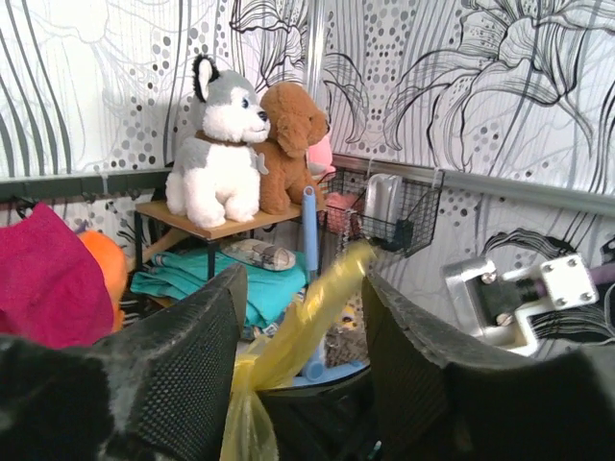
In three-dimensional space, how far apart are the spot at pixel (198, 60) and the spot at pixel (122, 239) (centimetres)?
35.4 centimetres

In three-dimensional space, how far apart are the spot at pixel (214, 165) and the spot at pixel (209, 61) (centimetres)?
14.1 centimetres

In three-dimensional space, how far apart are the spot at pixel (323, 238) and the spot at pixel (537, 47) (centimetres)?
50.8 centimetres

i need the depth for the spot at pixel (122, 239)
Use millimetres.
676 millimetres

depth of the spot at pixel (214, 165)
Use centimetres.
54.6 centimetres

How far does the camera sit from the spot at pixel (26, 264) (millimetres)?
436 millimetres

